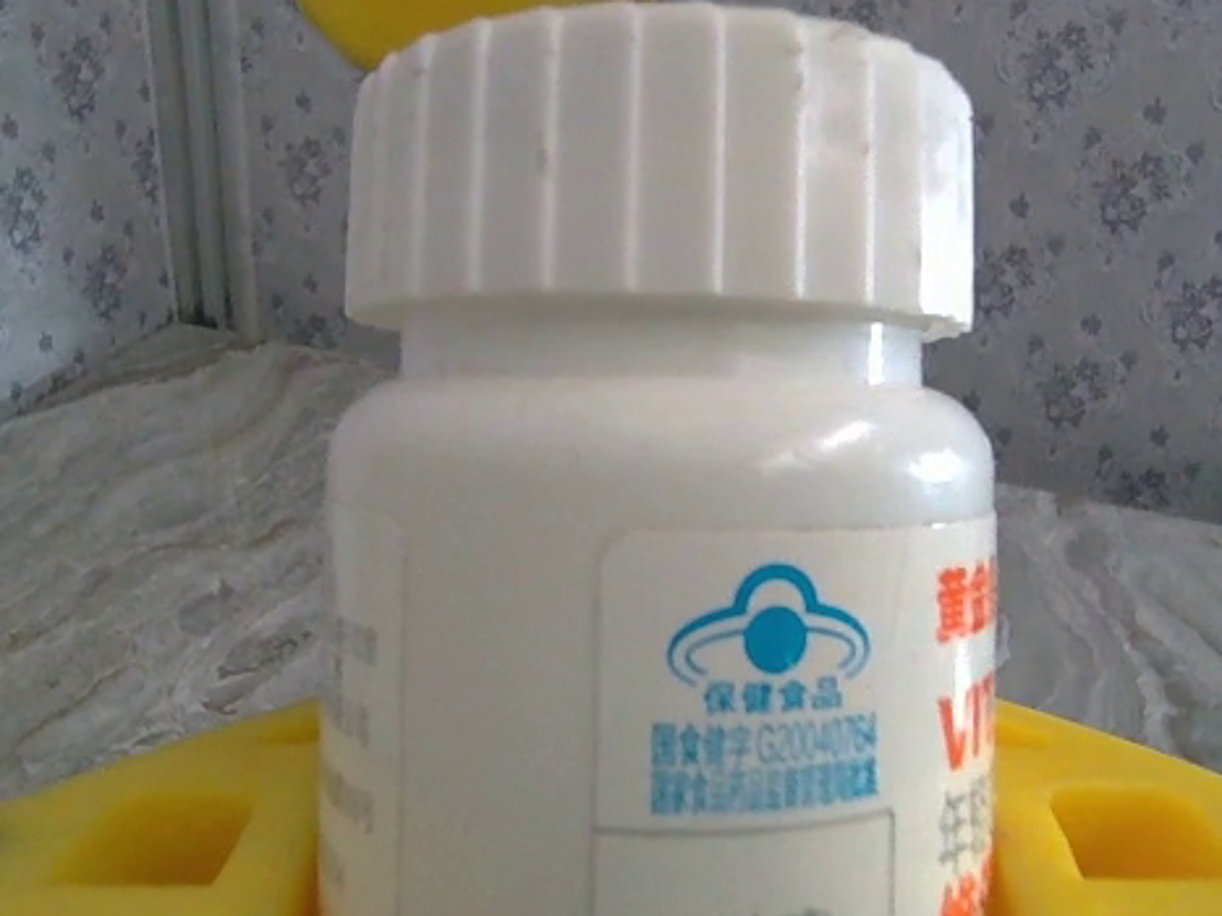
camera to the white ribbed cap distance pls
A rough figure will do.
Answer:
0.05m
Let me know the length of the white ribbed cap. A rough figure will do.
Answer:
0.04m
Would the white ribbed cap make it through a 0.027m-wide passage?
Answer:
yes
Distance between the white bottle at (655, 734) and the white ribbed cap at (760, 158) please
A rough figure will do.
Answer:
0.03m
